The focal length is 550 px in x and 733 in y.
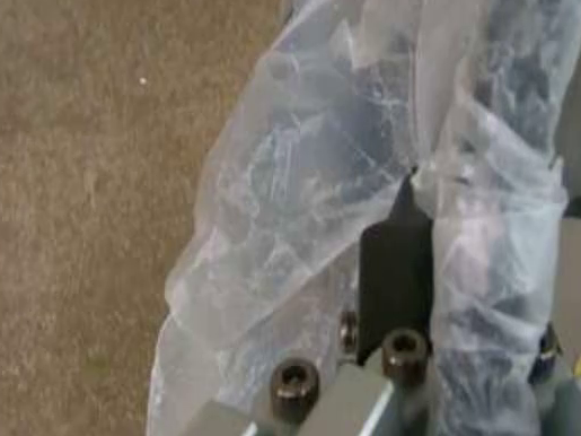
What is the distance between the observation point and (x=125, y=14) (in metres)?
0.500

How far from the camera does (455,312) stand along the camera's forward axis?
0.084 meters

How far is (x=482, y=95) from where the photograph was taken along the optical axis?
8.3 centimetres

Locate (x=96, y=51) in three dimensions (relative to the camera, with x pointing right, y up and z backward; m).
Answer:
(-0.157, 0.103, -0.484)

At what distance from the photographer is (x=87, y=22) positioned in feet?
1.625

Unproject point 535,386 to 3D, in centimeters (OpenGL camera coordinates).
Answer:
(4.2, -2.2, -9.0)

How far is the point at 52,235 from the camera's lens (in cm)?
41.9

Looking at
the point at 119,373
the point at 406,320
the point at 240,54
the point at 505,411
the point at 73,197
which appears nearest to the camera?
the point at 505,411

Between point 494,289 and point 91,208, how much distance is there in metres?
0.387

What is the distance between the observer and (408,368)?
96 millimetres

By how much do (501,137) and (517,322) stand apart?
0.87 inches

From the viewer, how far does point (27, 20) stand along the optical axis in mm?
495

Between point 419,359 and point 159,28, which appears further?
point 159,28

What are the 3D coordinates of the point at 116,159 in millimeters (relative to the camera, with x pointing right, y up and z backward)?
(-129, 33, -443)

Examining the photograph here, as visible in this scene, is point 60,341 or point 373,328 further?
point 60,341

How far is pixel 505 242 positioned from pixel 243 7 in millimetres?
456

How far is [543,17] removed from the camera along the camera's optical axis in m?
0.076

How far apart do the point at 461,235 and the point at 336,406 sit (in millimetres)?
28

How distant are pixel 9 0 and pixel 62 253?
195 millimetres

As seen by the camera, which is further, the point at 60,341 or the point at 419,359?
the point at 60,341

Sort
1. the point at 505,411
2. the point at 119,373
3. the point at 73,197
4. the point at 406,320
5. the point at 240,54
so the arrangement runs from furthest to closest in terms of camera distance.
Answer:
the point at 240,54, the point at 73,197, the point at 119,373, the point at 406,320, the point at 505,411

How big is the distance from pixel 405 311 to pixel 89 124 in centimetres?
39.6

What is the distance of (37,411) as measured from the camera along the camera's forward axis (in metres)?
0.373
